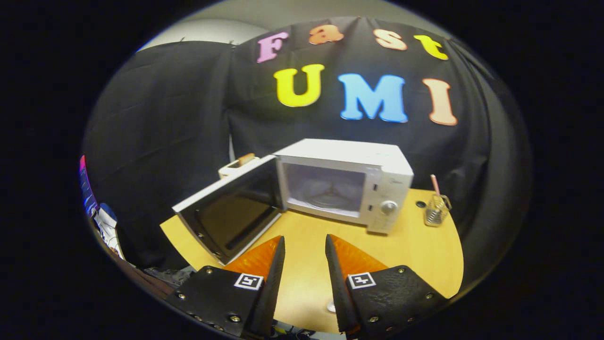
<question>Along the viewing direction, how far away is pixel (202, 88)? [cm] Round it.</question>
<answer>Roughly 68 cm.</answer>
<question>Depth reading at the control knob at pixel (389, 207)? [cm] Round it.</question>
<answer>Somewhere near 35 cm.</answer>
<question>In the actual world, the door at pixel (226, 212) is how far from the white container at pixel (234, 166)? [cm] Round it.</question>
<answer>About 37 cm, straight-line.</answer>
